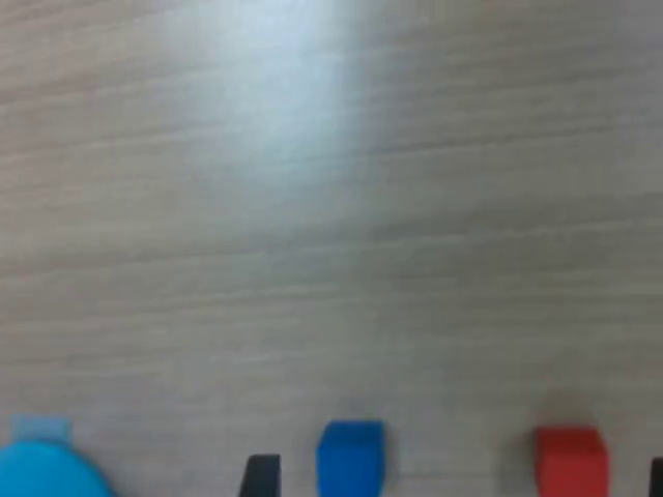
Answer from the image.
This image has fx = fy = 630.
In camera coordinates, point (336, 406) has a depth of 29.3 cm.
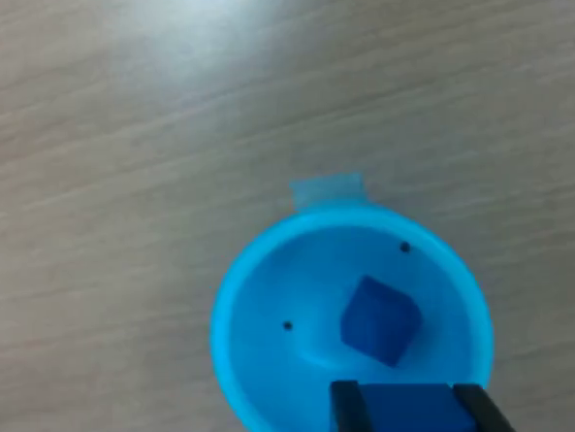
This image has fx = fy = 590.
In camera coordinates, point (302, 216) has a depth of 20.5 cm.
